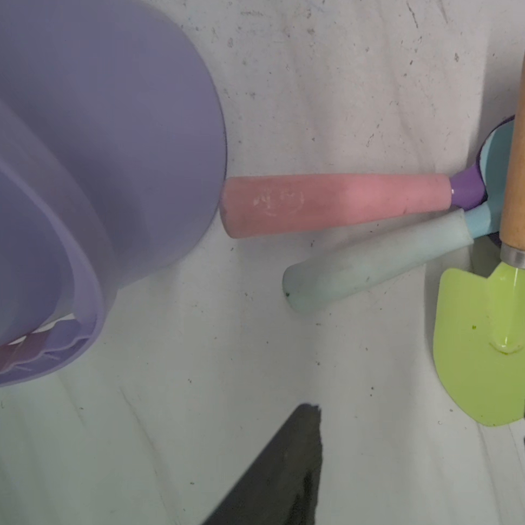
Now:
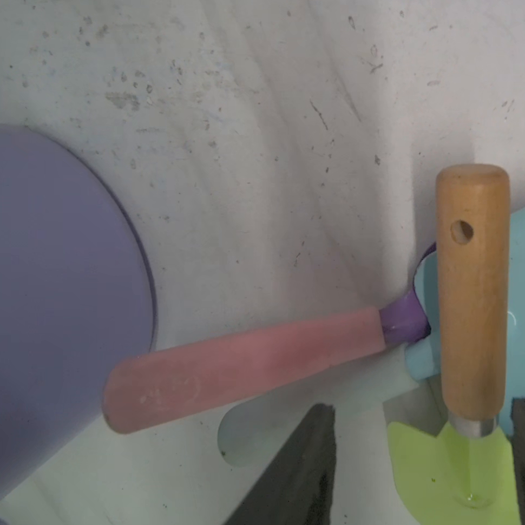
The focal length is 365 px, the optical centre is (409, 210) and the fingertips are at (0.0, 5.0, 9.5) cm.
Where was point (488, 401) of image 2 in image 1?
out of view
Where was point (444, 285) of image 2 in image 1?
[523, 129]
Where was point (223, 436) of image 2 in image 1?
[288, 281]
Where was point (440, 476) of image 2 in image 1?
[480, 322]
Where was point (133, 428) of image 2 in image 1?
[241, 233]
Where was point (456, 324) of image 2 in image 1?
out of view
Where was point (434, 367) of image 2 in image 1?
[491, 223]
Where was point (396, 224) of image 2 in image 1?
[464, 114]
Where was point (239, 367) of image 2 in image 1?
[336, 192]
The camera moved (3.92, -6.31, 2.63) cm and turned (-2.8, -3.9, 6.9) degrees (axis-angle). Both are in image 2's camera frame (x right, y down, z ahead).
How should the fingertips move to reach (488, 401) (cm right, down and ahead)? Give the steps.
In image 1: out of view, so can't triangulate
Estimated depth ≈ 11.8 cm
Right of the camera ≈ 2.5 cm
Down from the camera ≈ 5.8 cm
From the fingertips = (right, down, depth) - fingertips = (2.5, 5.8, 11.8) - (0.0, 5.0, 9.5) = (2.5, 0.8, 2.3) cm
Between the fingers? no
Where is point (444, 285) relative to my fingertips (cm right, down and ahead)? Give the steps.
In image 1: (523, 129)
Lens distortion: small
Corrected for the turn = (523, 129) rotated by (2.8, 3.9, -6.9) degrees = (540, 93)
Disparity in y = 93 - 285 = -192 px
Pixels from centre = 93 - 210 = -117 px
Depth = (focal length * move down - pixels from centre * move ahead) / disparity = (365 * (-6.31) - (-117) * 2.63) / (-192) = (-2303.15 - (-307.71)) / (-192) = -1995.44 / (-192) = 10.4 cm
Right of the camera = (x - centre x) * depth / focal length = (444 - 409) * 10.4 / 365 = 1.0 cm
Down from the camera = (y - centre y) * depth / focal length = (285 - 210) * 10.4 / 365 = 2.1 cm
From the fingertips = (right, down, depth) - fingertips = (1.0, 2.1, 10.4) - (0.0, 5.0, 9.5) = (1.0, -2.9, 0.9) cm
Between the fingers? no
